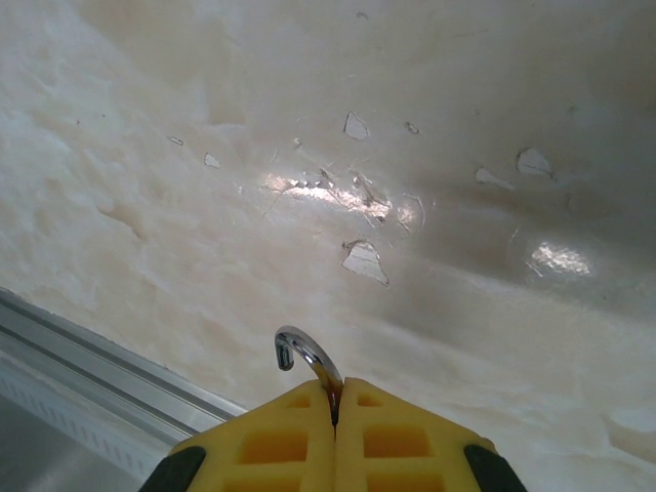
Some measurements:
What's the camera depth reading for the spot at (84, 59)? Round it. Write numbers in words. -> Fourteen centimetres.
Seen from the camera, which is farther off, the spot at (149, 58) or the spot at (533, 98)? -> The spot at (149, 58).
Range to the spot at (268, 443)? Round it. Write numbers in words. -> Seven centimetres.
